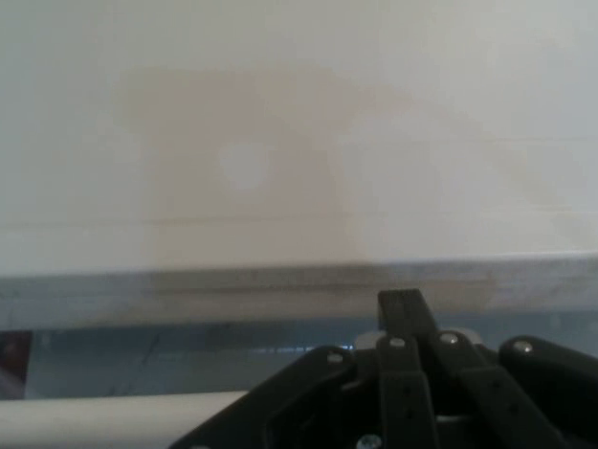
[INFO] point x=193, y=64-point x=520, y=209 closer to camera: Point x=520, y=209
[INFO] point x=67, y=75 camera range: 265 mm
[INFO] depth reading for point x=120, y=263: 218 mm
[INFO] depth at point x=149, y=60: 268 mm
[INFO] point x=154, y=239 observed depth: 223 mm
[INFO] camera-to-point x=247, y=39 distance: 274 mm
